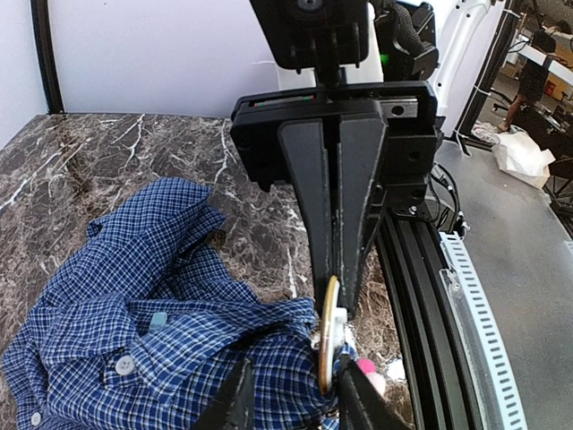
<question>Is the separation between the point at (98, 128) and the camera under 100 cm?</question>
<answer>yes</answer>
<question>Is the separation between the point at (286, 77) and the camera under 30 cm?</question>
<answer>yes</answer>
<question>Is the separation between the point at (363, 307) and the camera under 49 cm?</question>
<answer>yes</answer>
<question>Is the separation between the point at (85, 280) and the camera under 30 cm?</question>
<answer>yes</answer>
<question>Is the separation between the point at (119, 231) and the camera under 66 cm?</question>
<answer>yes</answer>
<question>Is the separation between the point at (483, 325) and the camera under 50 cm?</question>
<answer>yes</answer>
